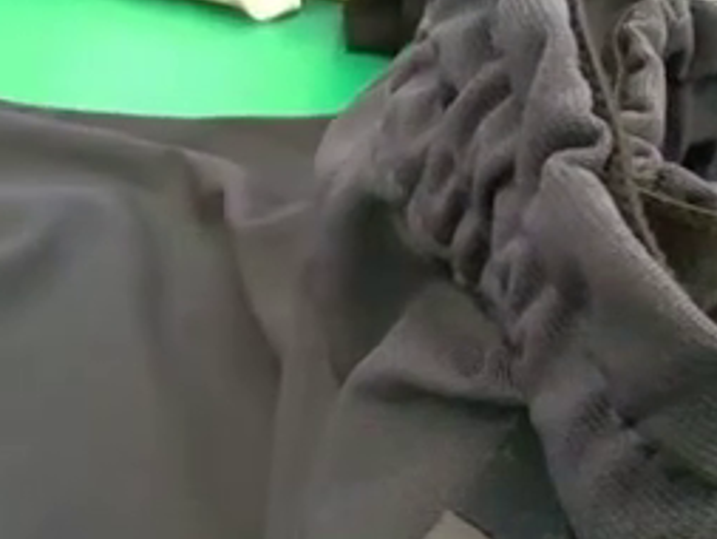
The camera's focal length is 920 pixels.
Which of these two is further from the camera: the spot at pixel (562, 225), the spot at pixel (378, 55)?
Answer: The spot at pixel (378, 55)
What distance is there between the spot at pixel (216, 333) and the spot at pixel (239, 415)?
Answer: Roughly 3.0 centimetres
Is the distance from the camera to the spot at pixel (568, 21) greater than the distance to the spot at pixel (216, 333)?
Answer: No
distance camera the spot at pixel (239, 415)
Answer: Roughly 24.1 centimetres
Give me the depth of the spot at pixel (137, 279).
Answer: Roughly 27.1 centimetres
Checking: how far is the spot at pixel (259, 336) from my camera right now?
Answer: Roughly 26.5 centimetres
